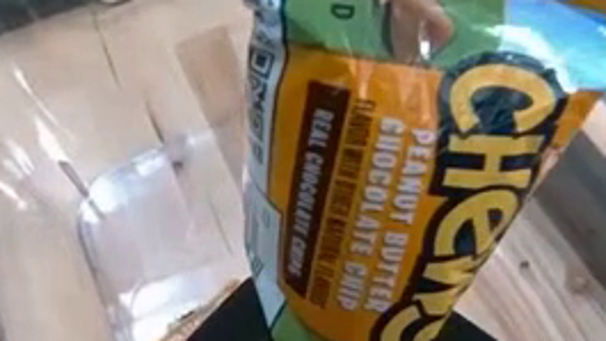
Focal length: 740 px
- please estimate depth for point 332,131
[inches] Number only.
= 2.7
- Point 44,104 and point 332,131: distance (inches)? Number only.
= 11.1
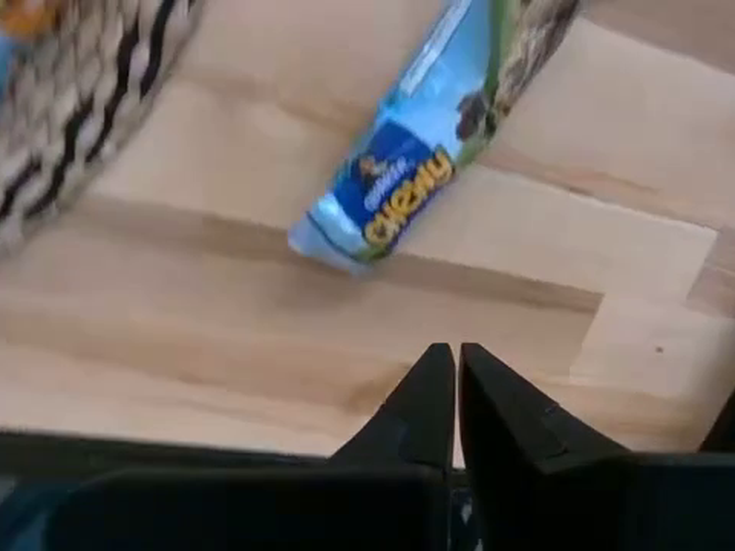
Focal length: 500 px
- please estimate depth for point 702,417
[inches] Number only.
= 9.0
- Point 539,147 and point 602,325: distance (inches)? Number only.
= 3.3
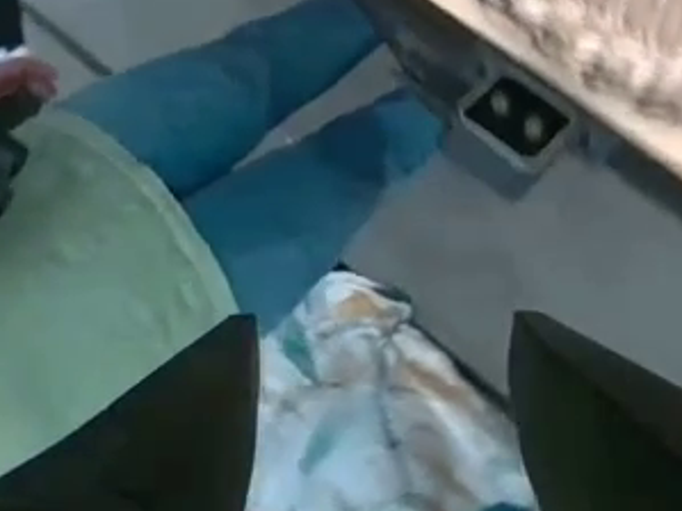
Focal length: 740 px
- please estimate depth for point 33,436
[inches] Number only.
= 21.1
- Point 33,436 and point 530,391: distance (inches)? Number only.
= 20.4
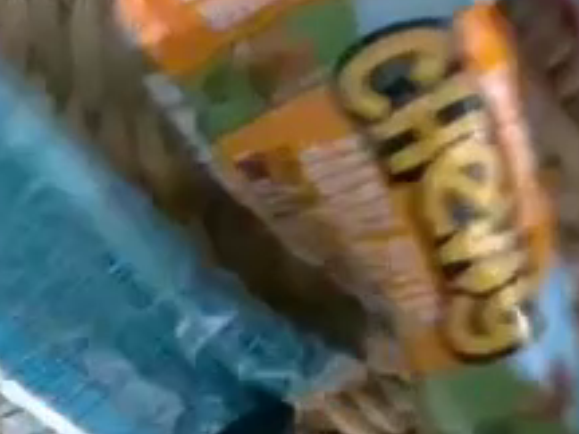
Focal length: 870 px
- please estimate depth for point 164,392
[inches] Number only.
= 4.4
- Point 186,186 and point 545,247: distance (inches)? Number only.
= 1.8
